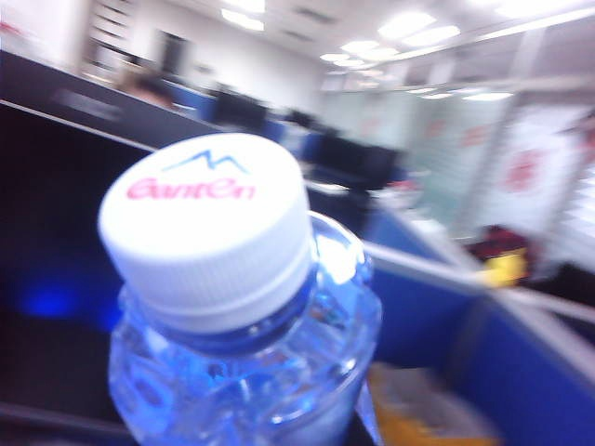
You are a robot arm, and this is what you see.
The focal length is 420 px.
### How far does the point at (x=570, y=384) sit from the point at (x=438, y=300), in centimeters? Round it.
22 centimeters

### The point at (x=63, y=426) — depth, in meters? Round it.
0.53 meters

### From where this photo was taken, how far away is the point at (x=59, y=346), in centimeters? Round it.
50 centimeters

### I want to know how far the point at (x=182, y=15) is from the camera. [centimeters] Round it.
496 centimeters

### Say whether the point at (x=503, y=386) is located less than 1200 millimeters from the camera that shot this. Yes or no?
yes

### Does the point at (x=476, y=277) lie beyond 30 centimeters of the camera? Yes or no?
yes

